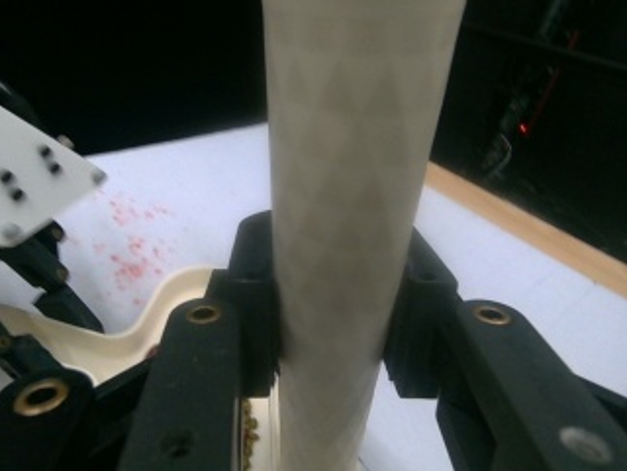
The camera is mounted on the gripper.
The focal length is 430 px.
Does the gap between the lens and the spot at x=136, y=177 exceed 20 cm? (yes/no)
Yes.
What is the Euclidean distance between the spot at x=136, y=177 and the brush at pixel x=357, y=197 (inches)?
Around 15.4 in.
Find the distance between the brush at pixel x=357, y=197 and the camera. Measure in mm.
Around 61 mm.
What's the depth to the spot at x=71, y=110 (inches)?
Around 29.3 in.
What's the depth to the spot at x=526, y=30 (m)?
Around 1.690 m.
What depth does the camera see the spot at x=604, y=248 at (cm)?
Around 163.1 cm.
